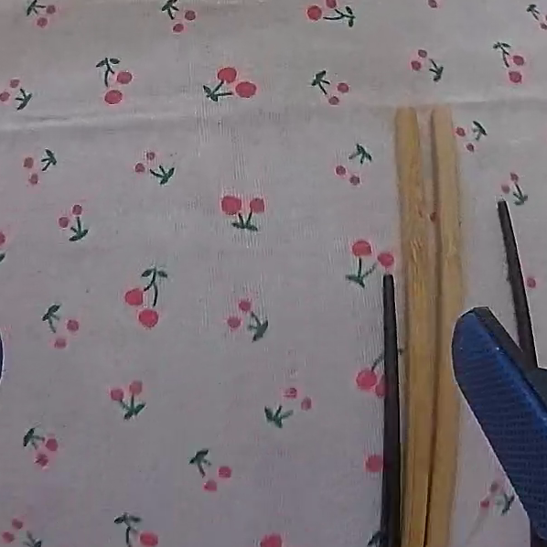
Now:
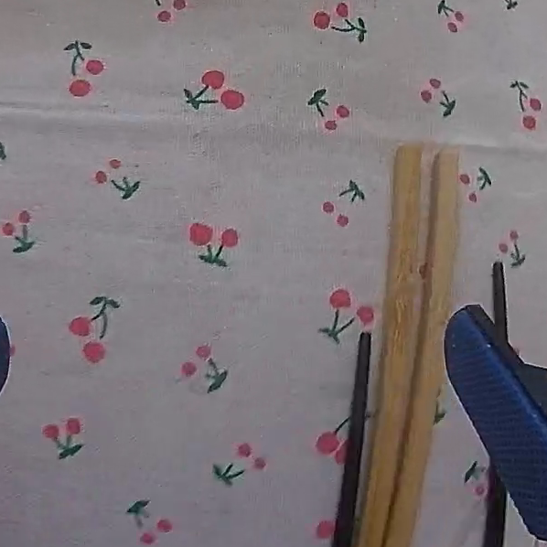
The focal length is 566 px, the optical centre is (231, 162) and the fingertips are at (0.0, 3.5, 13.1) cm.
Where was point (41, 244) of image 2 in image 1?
[94, 231]
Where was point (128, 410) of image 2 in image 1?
[183, 367]
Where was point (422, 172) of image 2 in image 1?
[420, 131]
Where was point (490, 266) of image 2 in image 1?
[495, 206]
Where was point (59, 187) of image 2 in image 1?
[104, 181]
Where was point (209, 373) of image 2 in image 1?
[252, 325]
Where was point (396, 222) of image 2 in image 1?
[403, 176]
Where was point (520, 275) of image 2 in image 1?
[525, 212]
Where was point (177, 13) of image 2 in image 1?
[189, 23]
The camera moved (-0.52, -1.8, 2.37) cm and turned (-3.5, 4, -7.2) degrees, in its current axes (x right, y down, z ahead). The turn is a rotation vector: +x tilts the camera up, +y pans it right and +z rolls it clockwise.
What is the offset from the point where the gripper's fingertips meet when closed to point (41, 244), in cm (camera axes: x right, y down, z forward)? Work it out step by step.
Same point in image 1: (94, 231)
Lens distortion: small
Without the rotation = (94, 231) rotated by (3.5, -4, 7.2) degrees = (47, 177)
Parallax in y = 177 - 244 = -67 px
Pixels from centre = 177 - 162 = 15 px
Depth = (focal length × move down - pixels from centre × move ahead) / parallax = (566 × (-1.8) - 15 × 2.37) / (-67) = (-1018.8 - 35.55) / (-67) = -1054.35 / (-67) = 15.7 cm
Right of the camera ≈ -5.6 cm
Down from the camera ≈ 2.4 cm
From the fingertips = (right, down, depth) - fingertips = (-5.6, 2.4, 15.7) - (0.0, 3.5, 13.1) = (-5.6, -1.1, 2.6) cm
Is that point where the fingertips would close? no
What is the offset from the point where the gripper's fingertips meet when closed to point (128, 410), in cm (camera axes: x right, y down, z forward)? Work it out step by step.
Same point in image 1: (183, 367)
Lens distortion: too large to triangulate
Depth ≈ 13.9 cm
Right of the camera ≈ -2.8 cm
Down from the camera ≈ 6.6 cm
From the fingertips = (right, down, depth) - fingertips = (-2.8, 6.6, 13.9) - (0.0, 3.5, 13.1) = (-2.8, 3.1, 0.8) cm
Is that point where the fingertips would close? no
